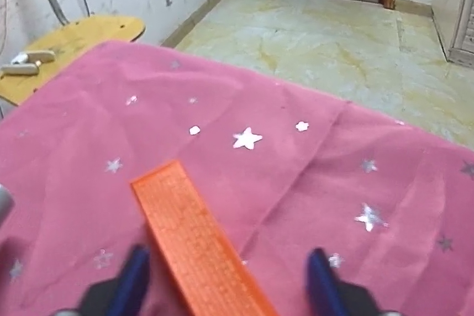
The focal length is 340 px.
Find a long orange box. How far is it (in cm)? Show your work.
Position in the image: (212, 274)
Endpoints: (177, 290), (238, 254)
Size in the image = √((238 − 177)² + (290 − 254)²) = 71 px
Actual size ≈ 2.4 cm
Distance = focal length × actual size / size in the image = 340 × 2.4 / 71 = 11.5 cm
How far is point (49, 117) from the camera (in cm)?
21.8
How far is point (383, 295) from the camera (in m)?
0.119
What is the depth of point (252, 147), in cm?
17.6
